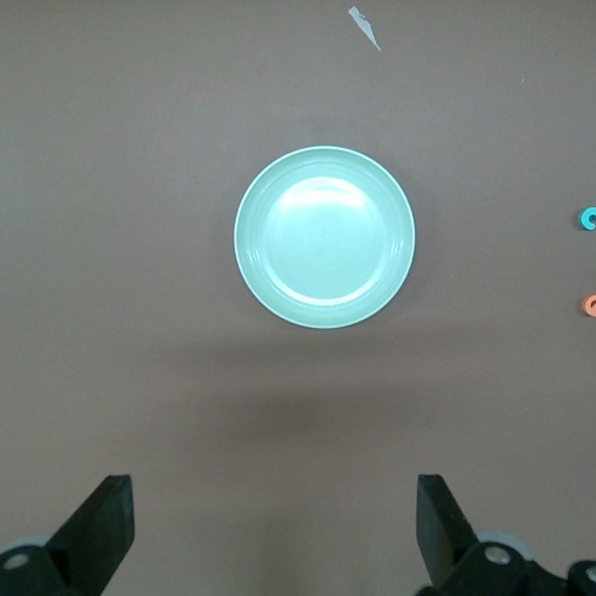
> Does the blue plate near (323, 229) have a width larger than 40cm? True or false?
False.
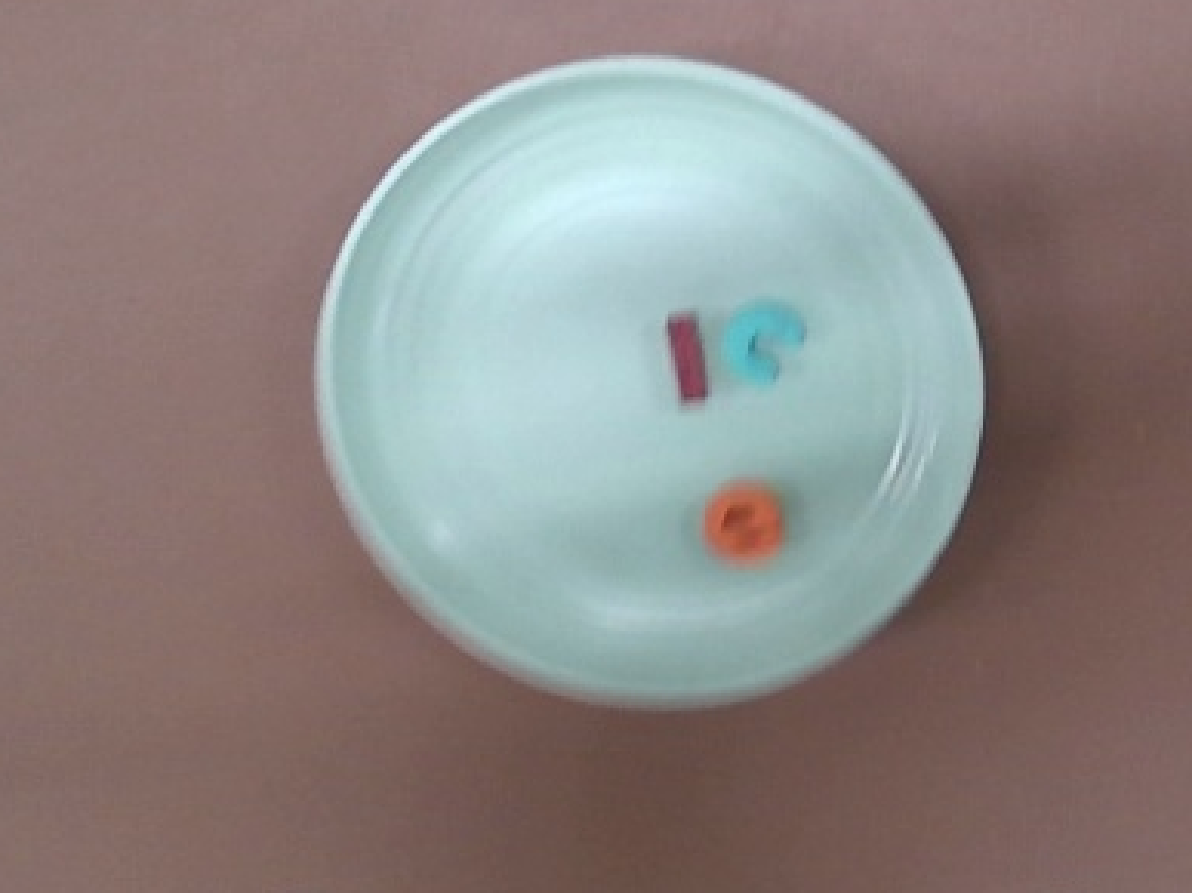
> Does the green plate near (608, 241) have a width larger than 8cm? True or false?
True.
